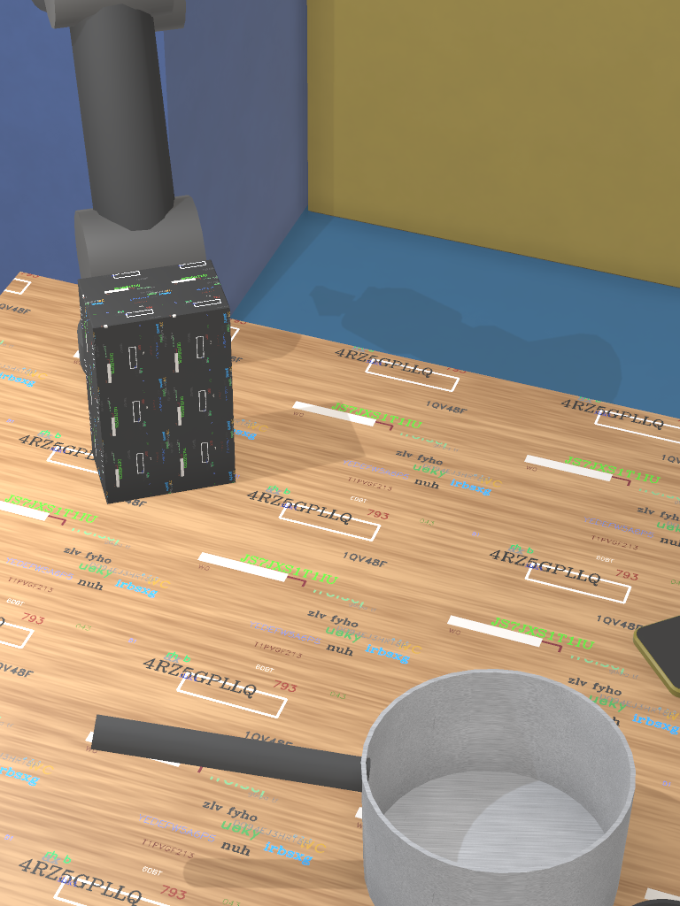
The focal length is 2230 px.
1. Work out which of the surface at (x=567, y=413) and the pot @ (x=456, y=789) is closer to the camera.
the pot @ (x=456, y=789)
2. How far apart are the box @ (x=158, y=380) and the pot @ (x=456, y=789) in real space, point to point?
About 0.39 m.
3. What distance separates the box @ (x=158, y=380) from the camera?
About 1.65 m.
4. The surface at (x=104, y=286) — depth?
Depth: 1.65 m.
5. Tell me the distance between the surface at (x=394, y=370) and the surface at (x=104, y=286).
That's roughly 0.30 m.
6. Is the surface at (x=394, y=370) farther from the camera than the surface at (x=283, y=43), or is it the other way around?
The surface at (x=283, y=43), I'd say.
7. Verify: the surface at (x=548, y=295) has smaller depth from the camera than the surface at (x=66, y=287). Write 1 for yes and 0 for no.
0
